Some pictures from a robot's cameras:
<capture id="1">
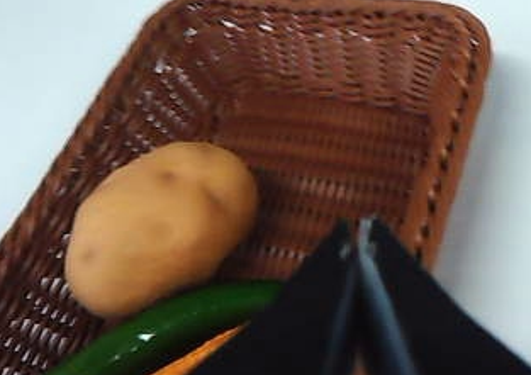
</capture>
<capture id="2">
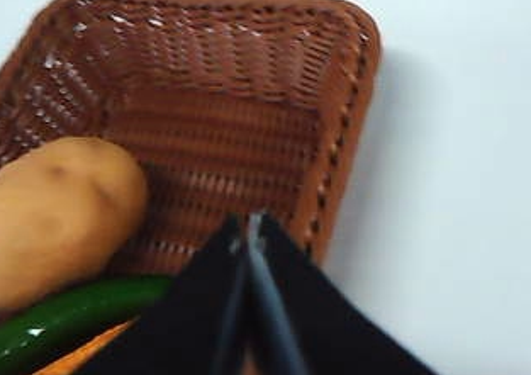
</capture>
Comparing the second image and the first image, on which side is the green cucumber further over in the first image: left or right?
right

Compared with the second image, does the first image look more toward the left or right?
left

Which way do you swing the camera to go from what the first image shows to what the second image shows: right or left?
right

